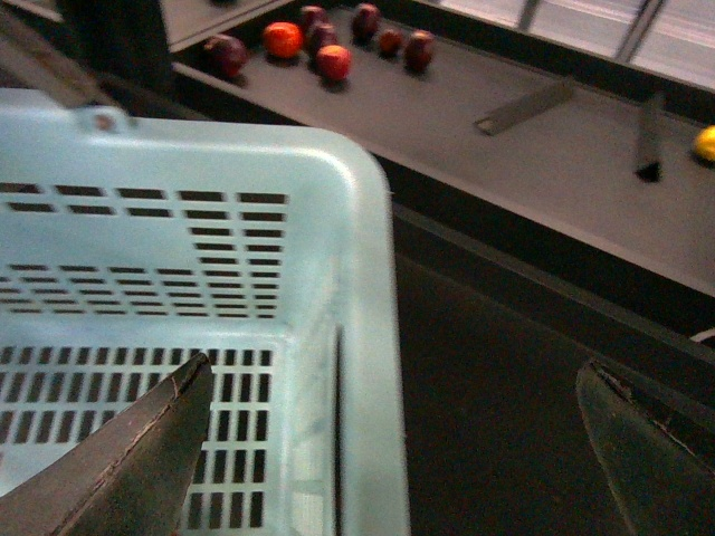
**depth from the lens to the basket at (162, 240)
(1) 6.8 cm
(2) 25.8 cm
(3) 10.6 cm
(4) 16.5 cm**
2

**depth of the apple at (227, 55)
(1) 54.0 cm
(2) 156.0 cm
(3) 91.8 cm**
3

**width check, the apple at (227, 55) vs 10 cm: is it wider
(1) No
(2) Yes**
1

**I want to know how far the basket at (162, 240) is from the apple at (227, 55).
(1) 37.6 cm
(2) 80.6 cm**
2

